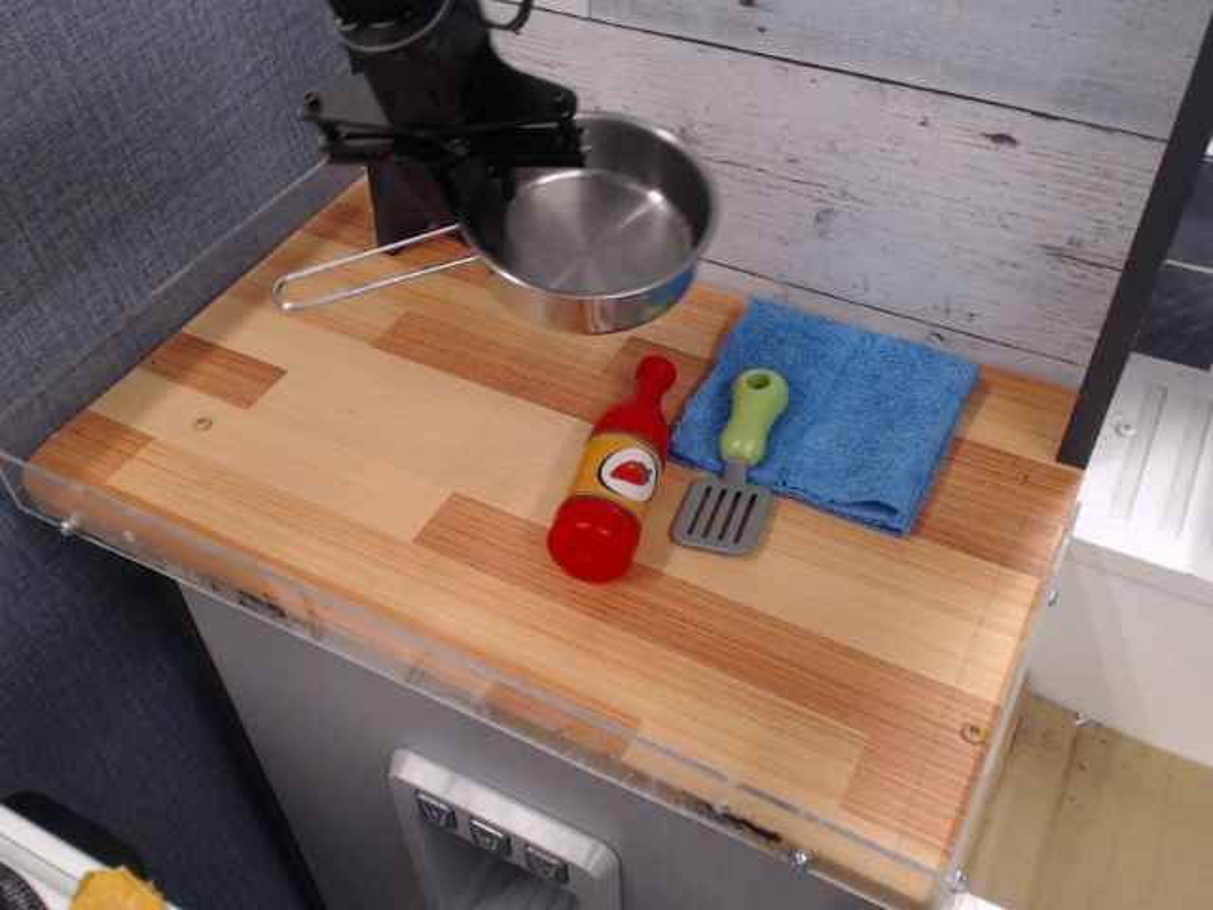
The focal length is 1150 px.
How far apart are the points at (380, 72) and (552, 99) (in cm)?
5.9
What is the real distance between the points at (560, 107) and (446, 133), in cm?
4.1
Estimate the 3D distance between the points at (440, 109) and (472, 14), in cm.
3.7
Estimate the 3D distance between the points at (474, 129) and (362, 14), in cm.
5.8
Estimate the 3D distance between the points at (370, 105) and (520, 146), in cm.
5.6
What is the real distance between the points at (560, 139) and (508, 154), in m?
0.021
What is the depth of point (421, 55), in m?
0.373
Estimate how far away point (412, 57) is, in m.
0.365
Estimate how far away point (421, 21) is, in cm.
36.2
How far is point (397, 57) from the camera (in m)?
0.364
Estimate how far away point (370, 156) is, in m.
0.436
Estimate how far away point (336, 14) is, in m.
0.362
